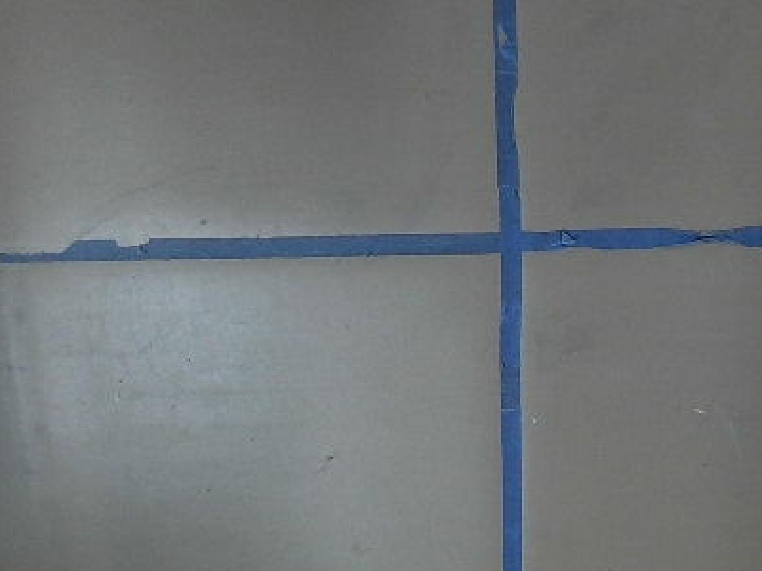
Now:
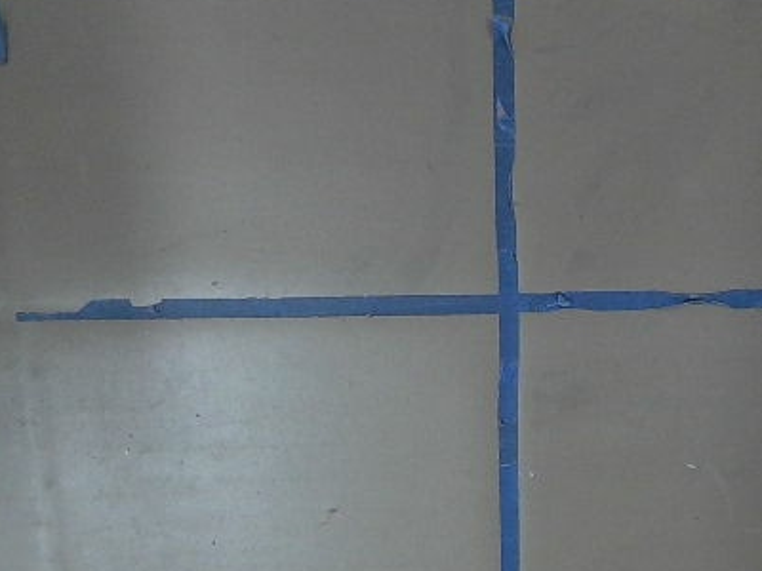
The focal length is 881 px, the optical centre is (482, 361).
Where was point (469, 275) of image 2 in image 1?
[469, 212]
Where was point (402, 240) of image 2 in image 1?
[399, 176]
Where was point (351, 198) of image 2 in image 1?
[344, 131]
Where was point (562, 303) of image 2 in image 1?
[567, 242]
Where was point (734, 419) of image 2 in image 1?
[745, 363]
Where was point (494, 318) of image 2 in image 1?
[495, 258]
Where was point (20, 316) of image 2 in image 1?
[2, 258]
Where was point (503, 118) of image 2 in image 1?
[505, 44]
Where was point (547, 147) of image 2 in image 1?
[551, 75]
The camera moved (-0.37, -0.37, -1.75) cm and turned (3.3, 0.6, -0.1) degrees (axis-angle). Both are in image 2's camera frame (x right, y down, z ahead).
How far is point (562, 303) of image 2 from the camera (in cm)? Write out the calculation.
In image 1: (567, 242)
Lens distortion: small
With the camera's turn undone = (567, 242) rotated by (-3.3, -0.6, 0.1) degrees = (557, 294)
Shift in y = 294 - 303 = -9 px, too small to triangulate
Estimated depth ~ 44.1 cm
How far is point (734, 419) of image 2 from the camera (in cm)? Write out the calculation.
In image 1: (745, 363)
Lens distortion: small
With the camera's turn undone = (745, 363) rotated by (-3.3, -0.6, 0.1) degrees = (735, 414)
Shift in y = 414 - 419 = -5 px, too small to triangulate
Estimated depth ~ 45.4 cm
